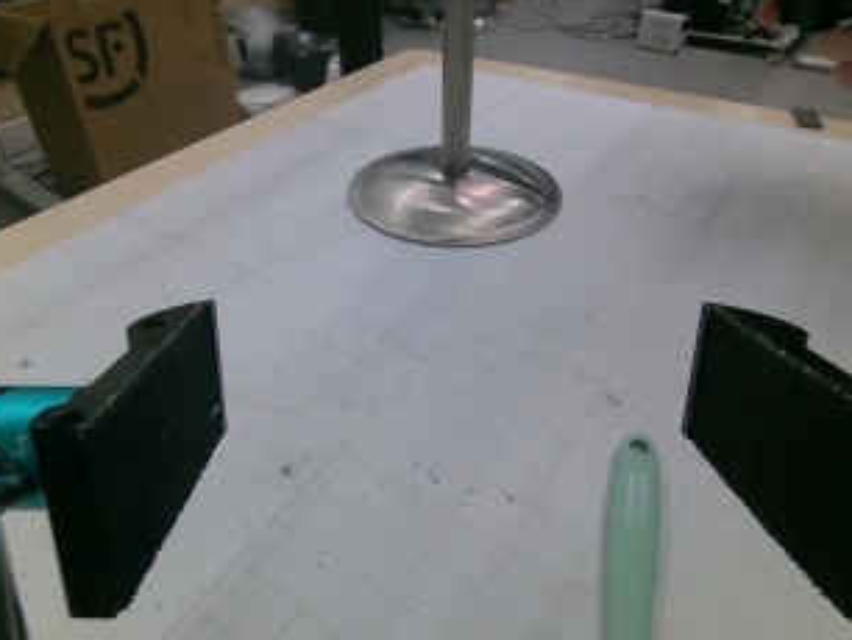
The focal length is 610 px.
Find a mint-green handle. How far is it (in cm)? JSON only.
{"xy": [630, 546], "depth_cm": 21.6}
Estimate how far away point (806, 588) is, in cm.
20.4
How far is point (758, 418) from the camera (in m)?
0.09
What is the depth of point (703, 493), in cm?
23.3
